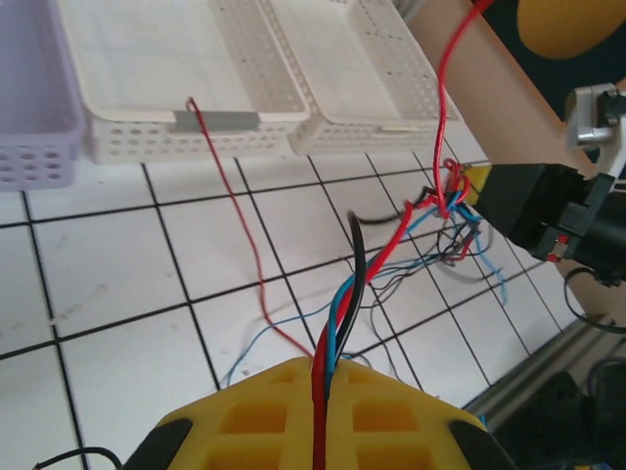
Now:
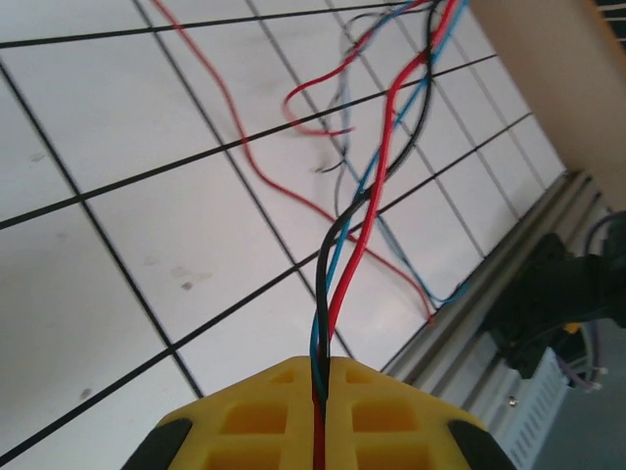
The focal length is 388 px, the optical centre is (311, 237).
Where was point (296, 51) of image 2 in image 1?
[346, 205]
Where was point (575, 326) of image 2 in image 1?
[586, 466]
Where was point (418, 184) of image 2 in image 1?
[433, 314]
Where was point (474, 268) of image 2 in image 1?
[479, 394]
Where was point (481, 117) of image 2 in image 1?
[499, 261]
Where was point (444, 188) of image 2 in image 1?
[457, 320]
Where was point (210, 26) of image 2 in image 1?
[287, 188]
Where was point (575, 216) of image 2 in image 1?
[593, 359]
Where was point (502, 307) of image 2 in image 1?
[504, 434]
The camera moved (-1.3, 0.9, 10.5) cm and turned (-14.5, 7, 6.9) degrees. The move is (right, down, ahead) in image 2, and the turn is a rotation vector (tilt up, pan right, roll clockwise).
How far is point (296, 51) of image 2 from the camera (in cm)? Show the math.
In image 1: (346, 205)
Lens distortion: small
Corrected for the turn = (346, 205) rotated by (14.5, -7, -6.9) degrees = (289, 101)
Parallax in y = 101 - 51 = 50 px
Pixels from centre = 101 - 237 = -136 px
Depth = (focal length * move down - pixels from centre * move ahead) / parallax = (388 * 0.9 - (-136) * 10.5) / 50 = (349.2 - (-1428)) / 50 = 1777.2 / 50 = 35.5 cm
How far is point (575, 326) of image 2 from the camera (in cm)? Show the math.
In image 1: (586, 466)
Lens distortion: small
Corrected for the turn = (586, 466) rotated by (14.5, -7, -6.9) degrees = (515, 312)
Parallax in x = 515 - 575 = -60 px
Pixels from centre = 515 - 311 = 204 px
Depth = (focal length * move right - pixels from centre * move ahead) / parallax = (388 * (-1.3) - 204 * 10.5) / (-60) = (-504.4 - 2142) / (-60) = -2646.4 / (-60) = 44.1 cm
